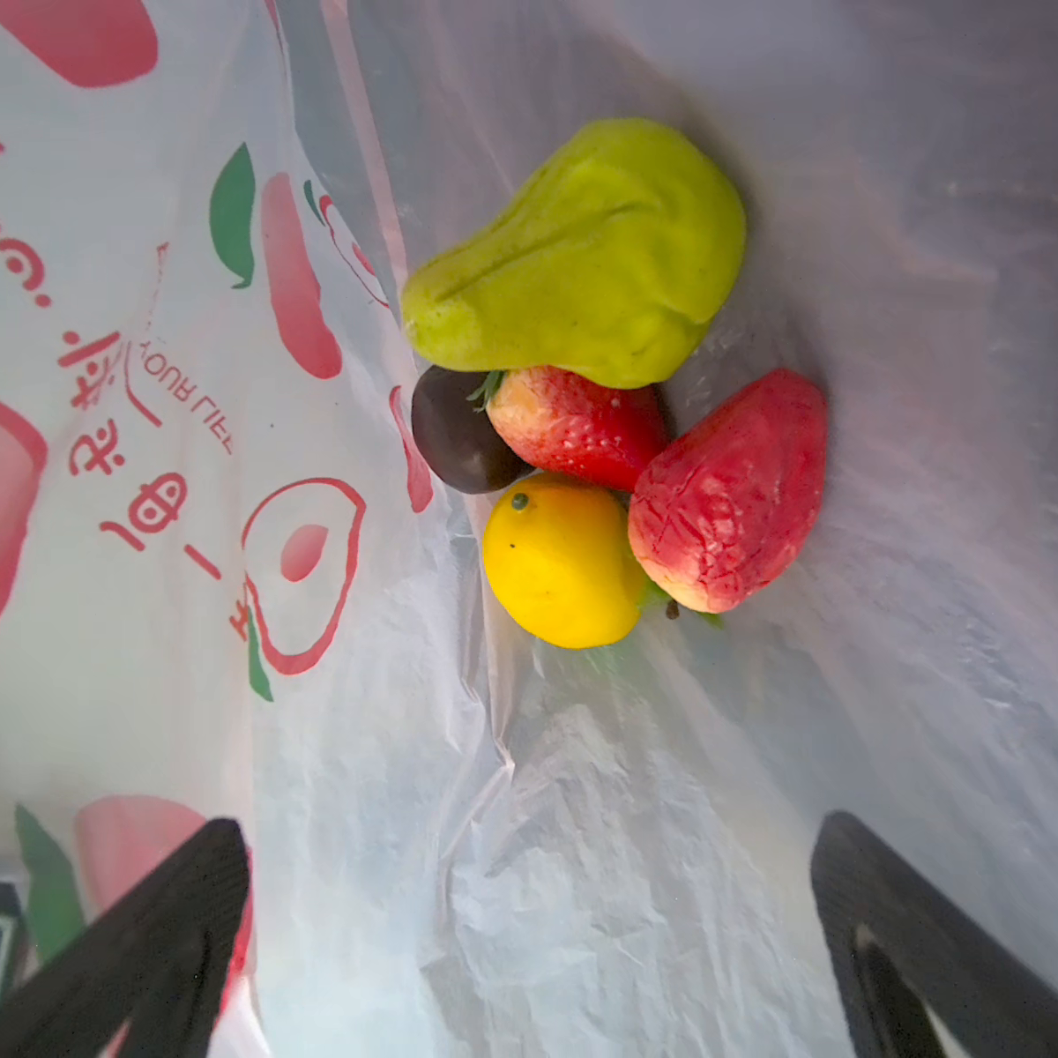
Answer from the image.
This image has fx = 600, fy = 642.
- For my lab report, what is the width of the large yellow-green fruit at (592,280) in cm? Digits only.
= 7.3
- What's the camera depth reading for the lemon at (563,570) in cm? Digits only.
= 21.8
